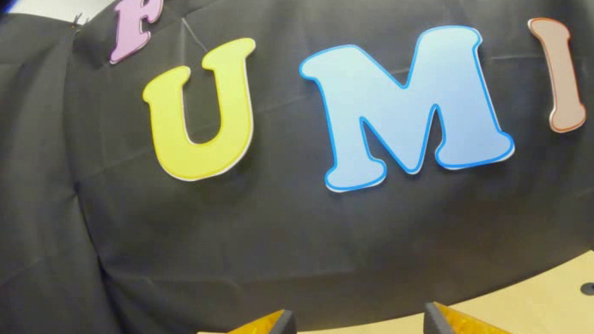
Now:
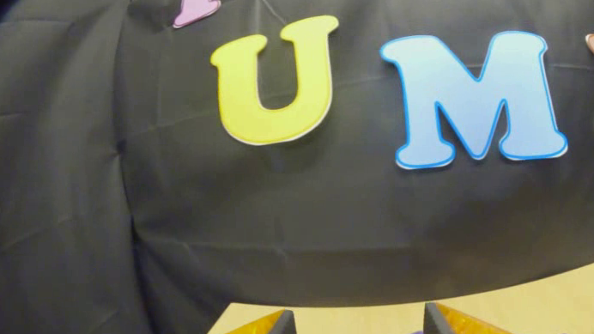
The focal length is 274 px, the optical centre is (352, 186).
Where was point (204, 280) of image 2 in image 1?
[171, 312]
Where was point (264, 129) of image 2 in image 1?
[195, 164]
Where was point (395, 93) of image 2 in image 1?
[318, 112]
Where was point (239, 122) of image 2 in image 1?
[172, 158]
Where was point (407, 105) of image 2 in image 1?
[330, 124]
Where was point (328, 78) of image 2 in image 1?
[248, 105]
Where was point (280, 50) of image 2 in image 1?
[203, 79]
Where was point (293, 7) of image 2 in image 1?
[215, 32]
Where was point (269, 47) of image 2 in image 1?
[192, 78]
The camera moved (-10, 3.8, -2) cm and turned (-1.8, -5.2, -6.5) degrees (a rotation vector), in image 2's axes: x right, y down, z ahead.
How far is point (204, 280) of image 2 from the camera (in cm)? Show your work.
Same point in image 1: (171, 312)
Lens distortion: too large to triangulate
Depth ≈ 79.1 cm
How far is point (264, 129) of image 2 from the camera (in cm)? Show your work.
Same point in image 1: (195, 164)
Lens distortion: too large to triangulate
Depth ≈ 66.3 cm
